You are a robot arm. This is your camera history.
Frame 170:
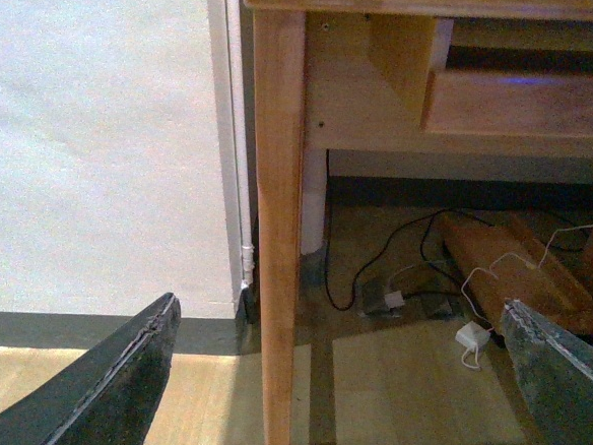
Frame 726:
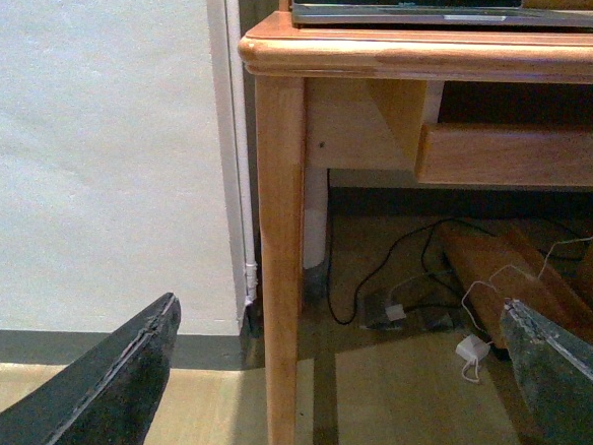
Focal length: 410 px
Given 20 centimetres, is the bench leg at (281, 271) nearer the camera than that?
no
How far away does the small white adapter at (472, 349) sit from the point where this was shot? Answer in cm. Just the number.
95.5
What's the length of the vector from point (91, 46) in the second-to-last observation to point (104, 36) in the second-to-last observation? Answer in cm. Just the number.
2.4
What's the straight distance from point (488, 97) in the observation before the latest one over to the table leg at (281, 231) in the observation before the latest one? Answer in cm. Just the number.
20.9
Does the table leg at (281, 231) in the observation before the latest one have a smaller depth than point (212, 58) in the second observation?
yes
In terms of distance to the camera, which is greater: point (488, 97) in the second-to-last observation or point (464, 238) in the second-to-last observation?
point (464, 238) in the second-to-last observation
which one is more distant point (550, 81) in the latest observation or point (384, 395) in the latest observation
point (384, 395) in the latest observation
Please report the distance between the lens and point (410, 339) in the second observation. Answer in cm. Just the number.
100.9
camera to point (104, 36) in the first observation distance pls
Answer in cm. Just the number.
58.0
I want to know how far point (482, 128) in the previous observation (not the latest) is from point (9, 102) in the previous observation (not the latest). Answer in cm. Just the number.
68.3
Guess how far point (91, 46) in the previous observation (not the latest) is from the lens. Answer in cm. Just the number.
58.6
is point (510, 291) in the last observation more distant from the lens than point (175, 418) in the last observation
yes
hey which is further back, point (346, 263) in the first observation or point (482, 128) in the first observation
point (346, 263) in the first observation
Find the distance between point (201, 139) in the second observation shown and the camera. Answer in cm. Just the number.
65.2
